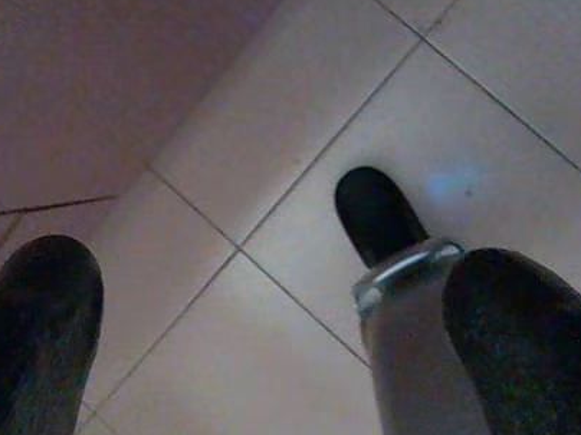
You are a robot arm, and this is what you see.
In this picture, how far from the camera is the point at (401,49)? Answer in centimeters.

60.6 centimeters.

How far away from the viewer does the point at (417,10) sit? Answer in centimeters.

60.0 centimeters.

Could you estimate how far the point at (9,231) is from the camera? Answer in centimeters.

42.8 centimeters.

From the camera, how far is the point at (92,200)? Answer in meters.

0.558 meters.

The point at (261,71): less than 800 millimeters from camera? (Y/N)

Y.

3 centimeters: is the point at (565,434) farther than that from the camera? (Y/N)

Y.

